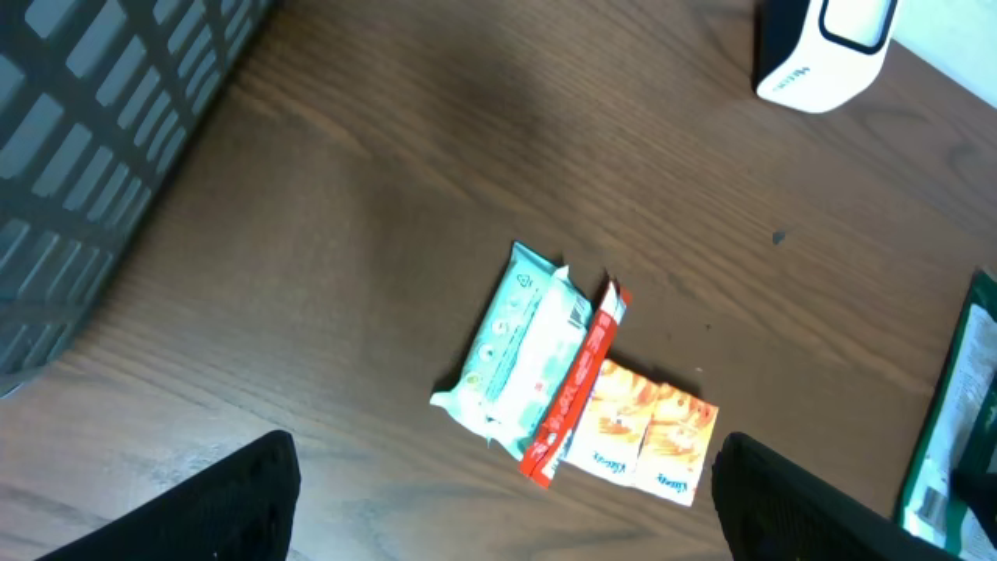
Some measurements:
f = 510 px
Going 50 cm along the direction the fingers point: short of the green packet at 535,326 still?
no
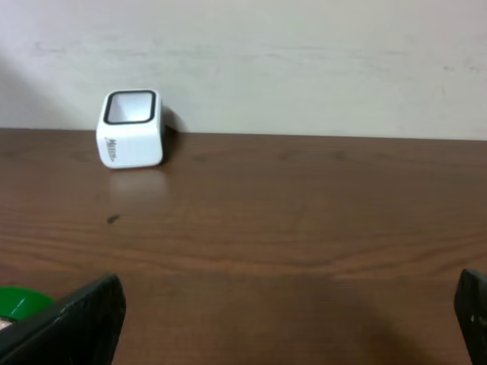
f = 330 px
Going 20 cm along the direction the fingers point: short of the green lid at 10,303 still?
no
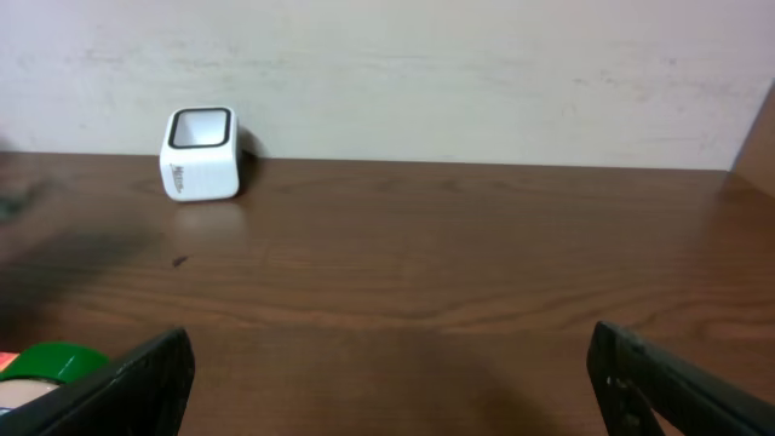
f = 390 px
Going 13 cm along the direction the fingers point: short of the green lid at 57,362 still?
no
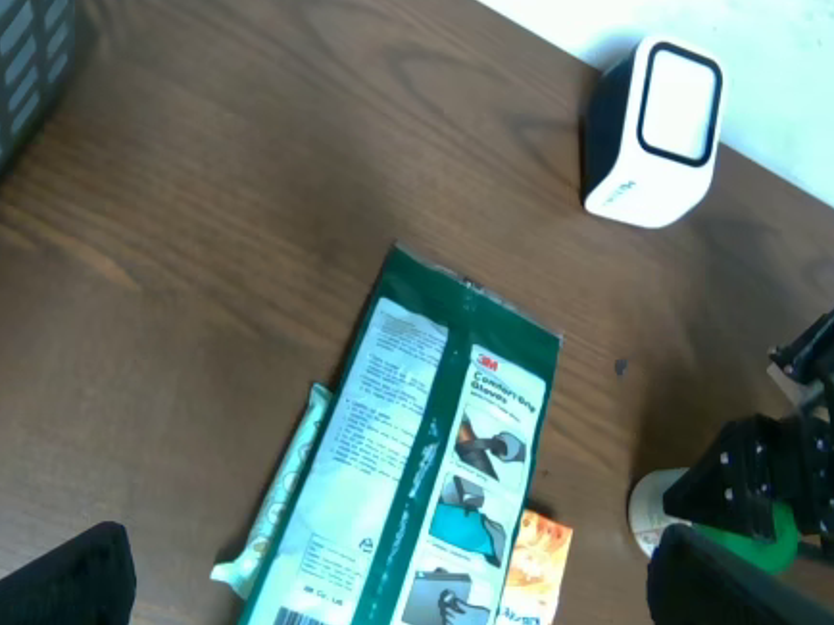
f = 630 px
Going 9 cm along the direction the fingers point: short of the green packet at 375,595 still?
yes
